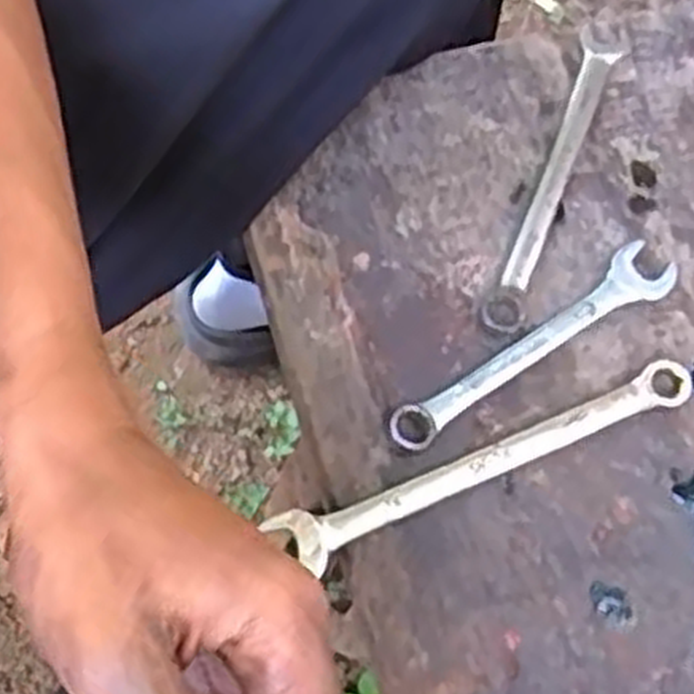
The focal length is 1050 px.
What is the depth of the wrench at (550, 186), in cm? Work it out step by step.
Edges: (603, 45), (495, 331)
Actual span across the line of sight ≈ 13.4 cm
Span in the image = √((603 − 495)² + (331 − 45)²) = 306 px
Depth = focal length × actual span ÷ span in the image = 1050 × 13.4 ÷ 306 = 46.0 cm
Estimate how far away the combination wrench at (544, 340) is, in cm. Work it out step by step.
Edges: (393, 442), (673, 264)
Actual span across the line of sight ≈ 13.7 cm
Span in the image = √((673 − 393)² + (442 − 264)²) = 332 px
Depth = focal length × actual span ÷ span in the image = 1050 × 13.7 ÷ 332 = 43.3 cm
